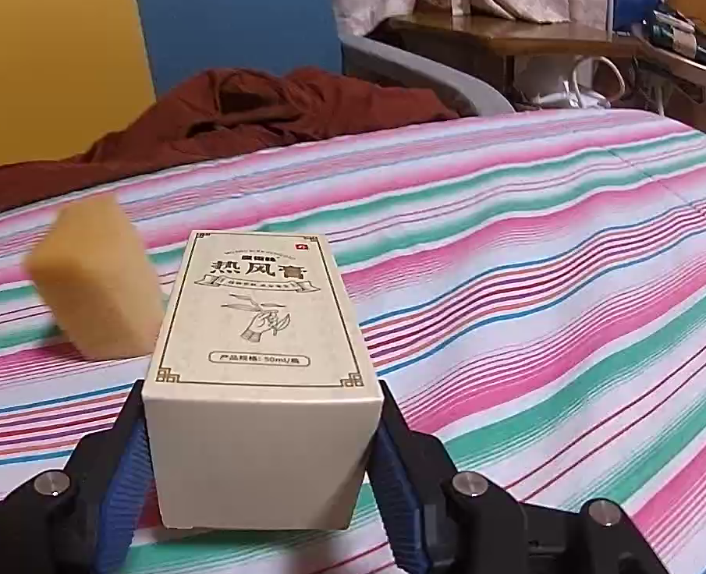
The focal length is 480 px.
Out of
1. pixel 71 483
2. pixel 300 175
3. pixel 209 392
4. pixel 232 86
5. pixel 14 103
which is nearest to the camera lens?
pixel 71 483

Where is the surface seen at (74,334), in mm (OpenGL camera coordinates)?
(-122, -23, -185)

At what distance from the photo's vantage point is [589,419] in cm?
17.2

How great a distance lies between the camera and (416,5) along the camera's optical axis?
103.5cm

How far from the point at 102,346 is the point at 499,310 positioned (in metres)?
0.188

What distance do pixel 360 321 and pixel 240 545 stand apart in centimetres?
11.9

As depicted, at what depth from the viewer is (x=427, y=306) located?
0.232m

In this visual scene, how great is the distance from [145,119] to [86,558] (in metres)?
0.517

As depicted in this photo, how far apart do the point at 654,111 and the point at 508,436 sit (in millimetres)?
1645

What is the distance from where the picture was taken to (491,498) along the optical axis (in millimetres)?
79

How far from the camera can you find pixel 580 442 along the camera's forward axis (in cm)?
16.4

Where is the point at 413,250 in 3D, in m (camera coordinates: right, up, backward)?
(0.034, 0.020, -0.271)

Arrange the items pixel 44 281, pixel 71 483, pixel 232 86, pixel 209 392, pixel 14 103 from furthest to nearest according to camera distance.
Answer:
1. pixel 14 103
2. pixel 232 86
3. pixel 44 281
4. pixel 209 392
5. pixel 71 483

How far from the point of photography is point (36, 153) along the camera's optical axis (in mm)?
719

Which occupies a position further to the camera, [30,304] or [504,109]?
[504,109]

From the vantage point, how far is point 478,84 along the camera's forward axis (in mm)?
610

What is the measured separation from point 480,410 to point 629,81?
1.628 metres

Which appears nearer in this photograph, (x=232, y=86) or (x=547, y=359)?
(x=547, y=359)

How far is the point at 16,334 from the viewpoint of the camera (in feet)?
0.682

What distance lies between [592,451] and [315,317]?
0.123 metres

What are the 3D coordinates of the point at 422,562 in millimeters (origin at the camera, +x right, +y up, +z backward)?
(13, -45, -70)

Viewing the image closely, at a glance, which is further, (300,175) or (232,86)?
(232,86)

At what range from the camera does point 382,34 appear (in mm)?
1022
